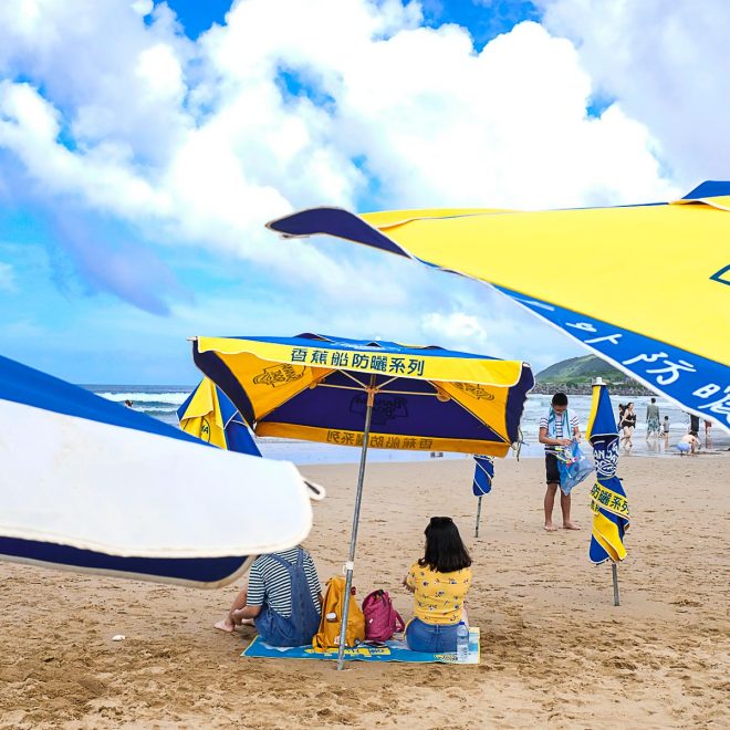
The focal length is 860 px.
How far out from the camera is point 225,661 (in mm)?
5641

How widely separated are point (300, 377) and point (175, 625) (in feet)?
6.99

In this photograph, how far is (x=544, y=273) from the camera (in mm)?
2324

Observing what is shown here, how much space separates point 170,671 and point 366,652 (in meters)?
1.30

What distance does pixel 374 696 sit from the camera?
16.6 ft

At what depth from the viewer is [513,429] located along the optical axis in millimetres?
6457

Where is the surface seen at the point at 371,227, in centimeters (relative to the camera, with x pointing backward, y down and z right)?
(-238, -38, 2)

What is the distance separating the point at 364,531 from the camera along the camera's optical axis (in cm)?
1084

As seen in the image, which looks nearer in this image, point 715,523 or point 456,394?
point 456,394

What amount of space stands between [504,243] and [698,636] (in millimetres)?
4952

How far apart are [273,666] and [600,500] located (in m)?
3.06

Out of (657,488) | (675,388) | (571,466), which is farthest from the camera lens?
(657,488)

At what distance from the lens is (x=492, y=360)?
5.11m

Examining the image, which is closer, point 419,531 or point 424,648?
point 424,648

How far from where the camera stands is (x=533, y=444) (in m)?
27.8

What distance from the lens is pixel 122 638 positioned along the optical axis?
6.12 m

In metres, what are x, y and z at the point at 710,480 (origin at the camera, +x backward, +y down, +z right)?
(-17.23, 2.33, 6.96)

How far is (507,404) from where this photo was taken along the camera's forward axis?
6.21 metres

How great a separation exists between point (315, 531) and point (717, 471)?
466 inches

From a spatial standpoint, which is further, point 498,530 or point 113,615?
point 498,530

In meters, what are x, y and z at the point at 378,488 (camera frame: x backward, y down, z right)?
(-15.69, 2.26, 0.25)

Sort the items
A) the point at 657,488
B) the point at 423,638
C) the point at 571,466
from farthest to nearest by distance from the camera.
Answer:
the point at 657,488 → the point at 571,466 → the point at 423,638

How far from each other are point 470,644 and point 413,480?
11086 mm
